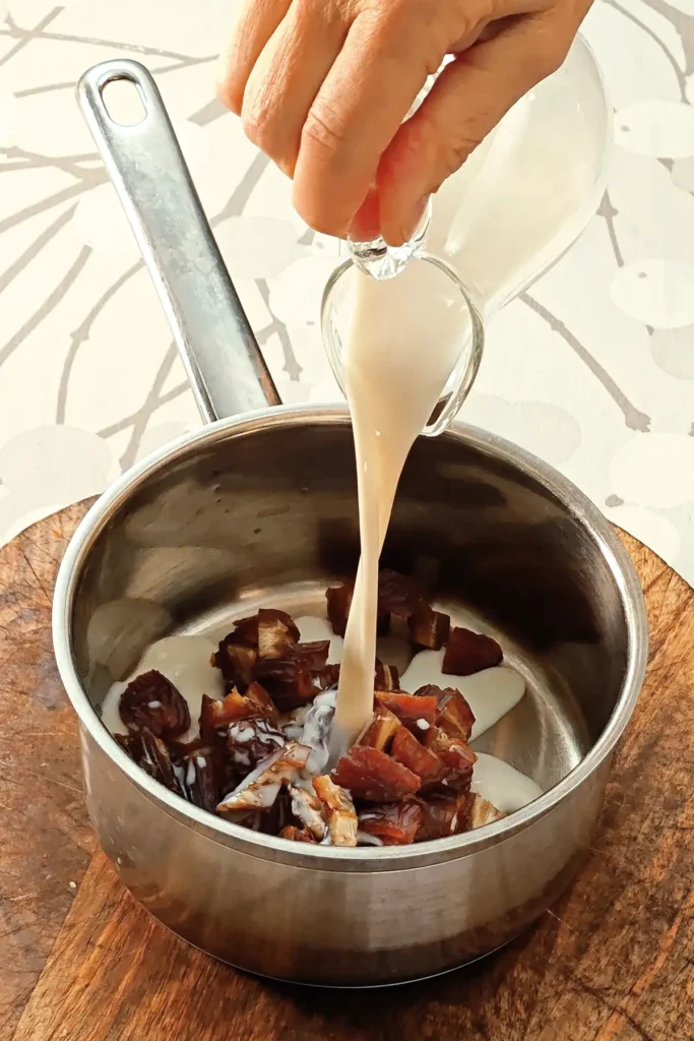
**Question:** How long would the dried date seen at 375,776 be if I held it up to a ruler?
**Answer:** In real life, the dried date seen at 375,776 is about 0.023 metres long.

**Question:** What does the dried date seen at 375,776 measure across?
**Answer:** The estimated width of the dried date seen at 375,776 is 0.014 metres.

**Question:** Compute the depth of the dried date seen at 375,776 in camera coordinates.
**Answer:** Along the camera's viewing axis, the dried date seen at 375,776 is 0.483 metres out.

